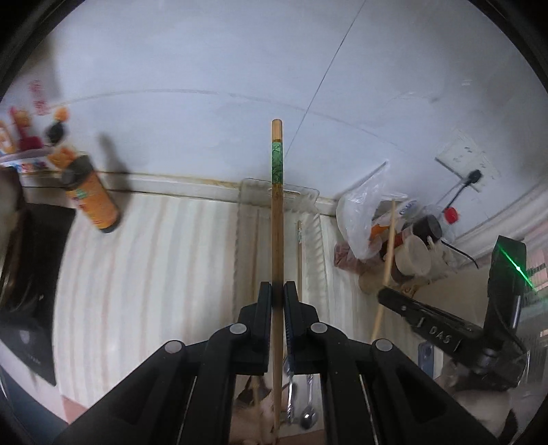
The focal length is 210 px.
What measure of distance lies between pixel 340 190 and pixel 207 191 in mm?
271

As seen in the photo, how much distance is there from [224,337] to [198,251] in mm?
320

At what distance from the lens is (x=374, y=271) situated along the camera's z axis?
15.71 inches

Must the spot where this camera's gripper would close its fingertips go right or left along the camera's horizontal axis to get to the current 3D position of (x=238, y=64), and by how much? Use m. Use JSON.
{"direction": "left", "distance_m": 0.042}

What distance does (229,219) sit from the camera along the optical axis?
1.345ft

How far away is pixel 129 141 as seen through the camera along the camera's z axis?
271 mm

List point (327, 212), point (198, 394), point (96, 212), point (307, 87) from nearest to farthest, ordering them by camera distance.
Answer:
point (198, 394) → point (307, 87) → point (96, 212) → point (327, 212)

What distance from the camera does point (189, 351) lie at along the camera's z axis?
65 millimetres

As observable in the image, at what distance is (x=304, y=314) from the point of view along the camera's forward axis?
0.296ft

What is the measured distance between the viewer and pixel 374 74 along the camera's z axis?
0.180 m

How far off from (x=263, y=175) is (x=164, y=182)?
0.198m

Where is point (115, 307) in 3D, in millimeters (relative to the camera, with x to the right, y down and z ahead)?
(-283, 134, 273)

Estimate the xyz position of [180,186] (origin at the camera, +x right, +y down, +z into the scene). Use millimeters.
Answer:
(-186, -91, 377)

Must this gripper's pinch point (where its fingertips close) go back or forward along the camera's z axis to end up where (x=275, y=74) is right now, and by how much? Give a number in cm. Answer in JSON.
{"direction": "forward", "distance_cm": 6.7}

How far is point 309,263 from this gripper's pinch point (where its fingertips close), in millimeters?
295

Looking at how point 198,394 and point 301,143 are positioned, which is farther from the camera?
point 301,143

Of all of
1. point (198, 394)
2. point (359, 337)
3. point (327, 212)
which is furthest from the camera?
point (327, 212)

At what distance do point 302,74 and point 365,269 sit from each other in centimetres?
39.7

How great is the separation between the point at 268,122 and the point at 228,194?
0.182 m

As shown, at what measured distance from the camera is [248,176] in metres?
0.379

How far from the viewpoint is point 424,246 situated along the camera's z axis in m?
0.308

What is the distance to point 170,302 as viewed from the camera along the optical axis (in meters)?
0.313

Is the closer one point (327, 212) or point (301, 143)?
point (301, 143)

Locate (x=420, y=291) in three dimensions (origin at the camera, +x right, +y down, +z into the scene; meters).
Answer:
(0.376, 0.154, 0.434)

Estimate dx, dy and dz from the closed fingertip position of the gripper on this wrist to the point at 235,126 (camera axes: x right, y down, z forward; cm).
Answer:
(-5.7, -18.9, 14.2)

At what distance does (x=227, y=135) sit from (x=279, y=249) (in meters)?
0.237

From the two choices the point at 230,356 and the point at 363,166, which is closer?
the point at 230,356
